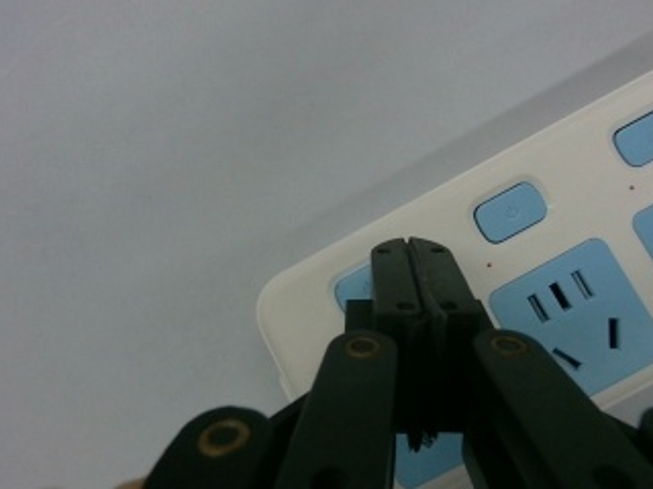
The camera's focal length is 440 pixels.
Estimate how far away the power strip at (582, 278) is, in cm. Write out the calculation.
Real size ≈ 7.1 cm
Edges: (511, 147), (642, 387)
Size in the image = √((642 − 511)² + (387 − 147)²) = 273 px
Depth = focal length × real size ÷ size in the image = 440 × 7.1 ÷ 273 = 11.4 cm
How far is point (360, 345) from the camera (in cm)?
7.4
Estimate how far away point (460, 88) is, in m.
0.156
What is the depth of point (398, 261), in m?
0.094
